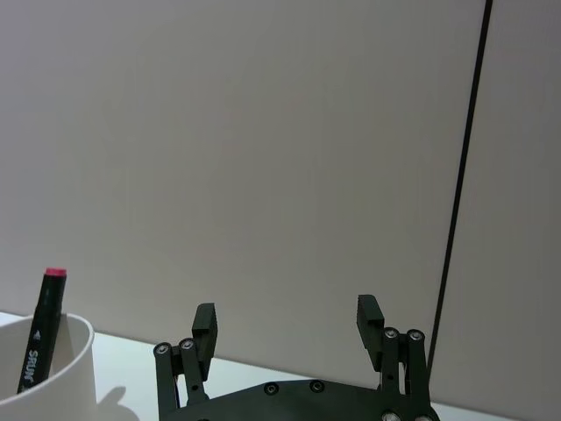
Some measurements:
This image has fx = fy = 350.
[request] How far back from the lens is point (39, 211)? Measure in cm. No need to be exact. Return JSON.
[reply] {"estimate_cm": 38}
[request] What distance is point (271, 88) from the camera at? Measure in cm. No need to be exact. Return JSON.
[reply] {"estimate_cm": 26}
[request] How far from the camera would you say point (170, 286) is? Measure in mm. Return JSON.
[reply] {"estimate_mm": 361}
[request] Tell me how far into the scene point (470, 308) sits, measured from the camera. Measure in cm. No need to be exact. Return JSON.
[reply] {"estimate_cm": 28}
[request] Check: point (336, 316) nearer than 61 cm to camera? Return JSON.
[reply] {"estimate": true}
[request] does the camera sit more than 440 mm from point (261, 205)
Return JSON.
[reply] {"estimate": false}
